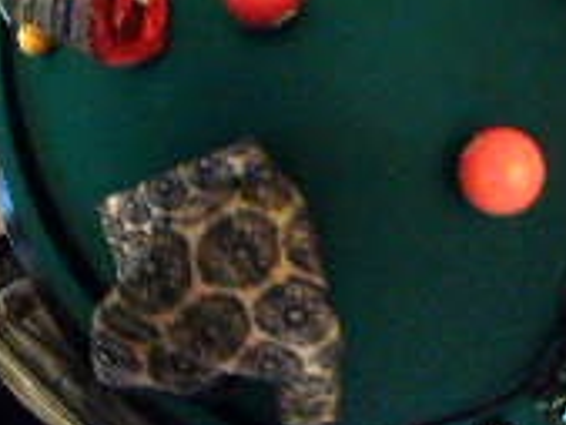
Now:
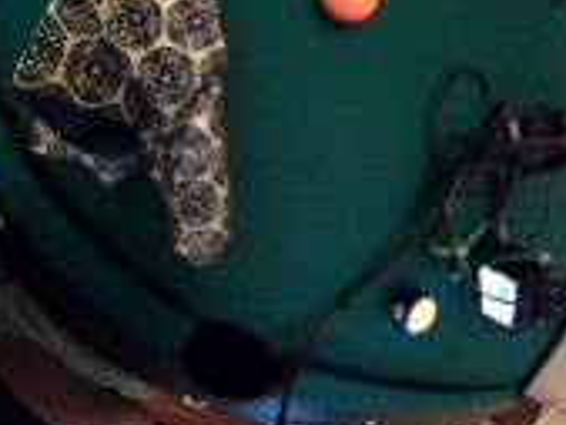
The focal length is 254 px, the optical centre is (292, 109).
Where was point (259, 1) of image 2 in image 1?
[373, 185]
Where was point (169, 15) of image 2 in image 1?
[251, 311]
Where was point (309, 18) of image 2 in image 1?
[442, 202]
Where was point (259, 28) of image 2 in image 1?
[374, 225]
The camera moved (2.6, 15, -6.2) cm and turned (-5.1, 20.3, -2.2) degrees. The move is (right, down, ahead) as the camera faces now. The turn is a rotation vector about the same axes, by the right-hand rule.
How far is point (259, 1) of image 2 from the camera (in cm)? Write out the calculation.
In image 1: (373, 185)
Lens distortion: too large to triangulate
Estimated depth ≈ 24.7 cm
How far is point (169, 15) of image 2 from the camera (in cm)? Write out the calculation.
In image 1: (251, 311)
Lens distortion: too large to triangulate
Estimated depth ≈ 15.5 cm
